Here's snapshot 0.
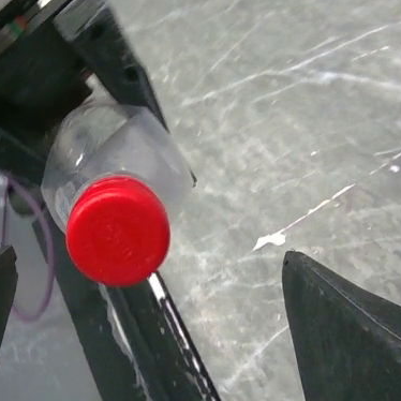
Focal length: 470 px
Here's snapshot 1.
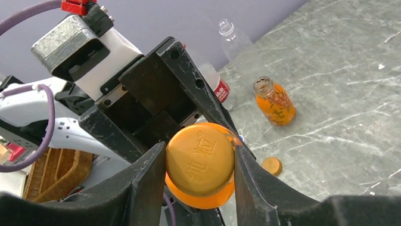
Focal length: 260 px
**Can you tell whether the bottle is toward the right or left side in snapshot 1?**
Right

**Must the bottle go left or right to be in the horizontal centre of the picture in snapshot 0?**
Right

